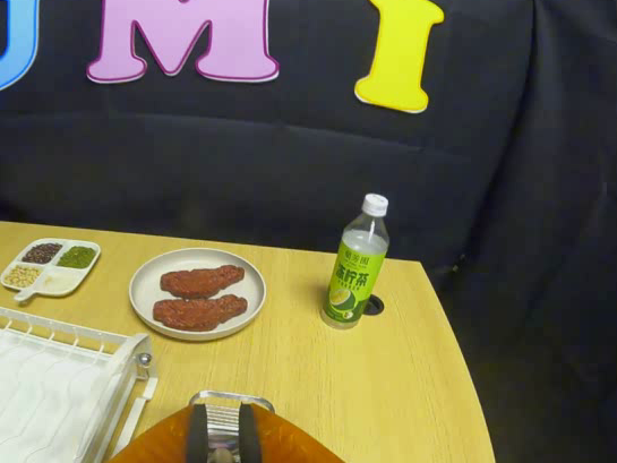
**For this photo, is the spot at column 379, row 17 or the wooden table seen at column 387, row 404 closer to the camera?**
the wooden table seen at column 387, row 404

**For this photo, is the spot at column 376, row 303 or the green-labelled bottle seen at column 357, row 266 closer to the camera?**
the green-labelled bottle seen at column 357, row 266

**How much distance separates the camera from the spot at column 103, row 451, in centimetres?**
24.5 cm

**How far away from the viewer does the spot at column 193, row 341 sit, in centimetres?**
43.3 cm

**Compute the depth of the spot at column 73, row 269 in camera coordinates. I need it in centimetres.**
49.4 cm

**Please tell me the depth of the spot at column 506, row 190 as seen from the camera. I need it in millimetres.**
809 mm

